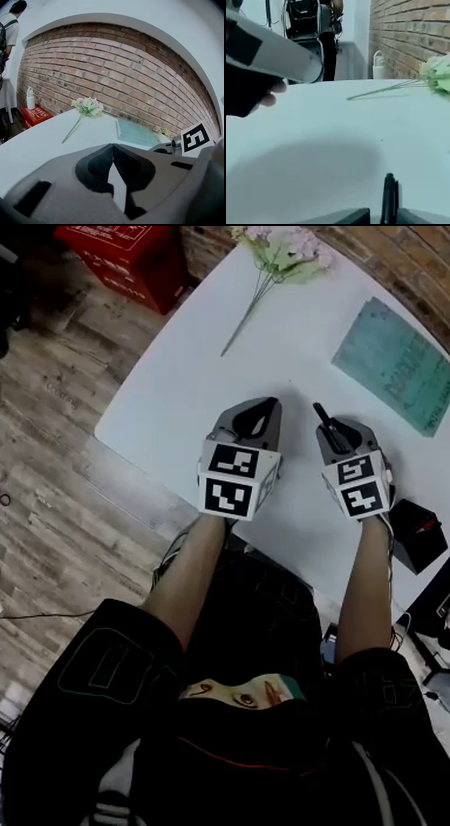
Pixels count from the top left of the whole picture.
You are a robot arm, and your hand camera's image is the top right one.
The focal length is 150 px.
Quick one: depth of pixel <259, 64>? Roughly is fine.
4 in or so.
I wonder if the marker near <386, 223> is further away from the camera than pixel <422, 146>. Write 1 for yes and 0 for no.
0
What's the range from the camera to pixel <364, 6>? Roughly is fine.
Close to 65 in.
